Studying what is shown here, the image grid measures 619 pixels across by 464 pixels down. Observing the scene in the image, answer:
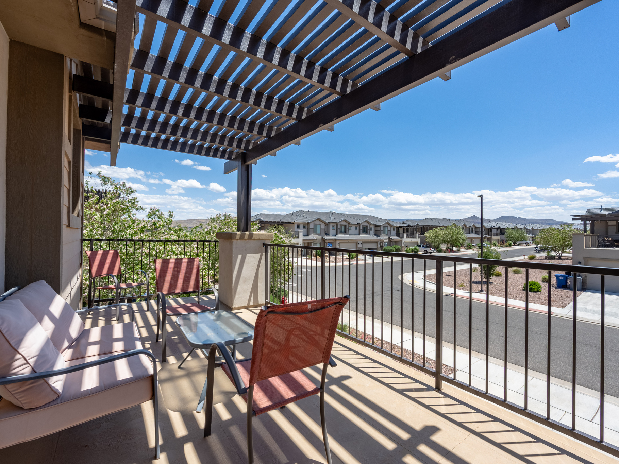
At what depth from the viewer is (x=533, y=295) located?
1532 centimetres

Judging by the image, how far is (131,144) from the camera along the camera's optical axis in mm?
4576

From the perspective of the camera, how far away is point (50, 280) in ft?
8.00

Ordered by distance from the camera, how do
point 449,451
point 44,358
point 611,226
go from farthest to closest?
point 611,226 > point 449,451 > point 44,358

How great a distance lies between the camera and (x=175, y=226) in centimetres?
947

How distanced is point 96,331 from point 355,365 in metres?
2.18

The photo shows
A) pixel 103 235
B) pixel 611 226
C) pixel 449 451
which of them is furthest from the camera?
pixel 611 226

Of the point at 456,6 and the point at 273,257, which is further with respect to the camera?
the point at 273,257

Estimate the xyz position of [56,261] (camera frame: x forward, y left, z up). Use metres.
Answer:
(2.46, 2.23, -0.26)

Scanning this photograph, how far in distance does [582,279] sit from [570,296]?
6998 millimetres

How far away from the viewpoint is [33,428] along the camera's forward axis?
1222 millimetres

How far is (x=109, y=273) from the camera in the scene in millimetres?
4718

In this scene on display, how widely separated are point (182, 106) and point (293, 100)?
4.71ft

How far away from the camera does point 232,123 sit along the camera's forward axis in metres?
4.05

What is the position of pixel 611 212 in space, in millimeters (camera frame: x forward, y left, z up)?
(27918, -27844, 1769)

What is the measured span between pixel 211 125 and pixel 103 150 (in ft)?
11.1

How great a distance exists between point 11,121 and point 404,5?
3223 mm

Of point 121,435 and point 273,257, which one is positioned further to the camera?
point 273,257

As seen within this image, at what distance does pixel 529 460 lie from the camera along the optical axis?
1.54m

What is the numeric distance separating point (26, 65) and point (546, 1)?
3.85 metres

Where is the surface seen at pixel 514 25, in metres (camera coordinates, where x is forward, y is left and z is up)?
(1.98, -1.36, 1.38)

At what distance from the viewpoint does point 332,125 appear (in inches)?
142

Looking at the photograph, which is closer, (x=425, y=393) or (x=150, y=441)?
(x=150, y=441)
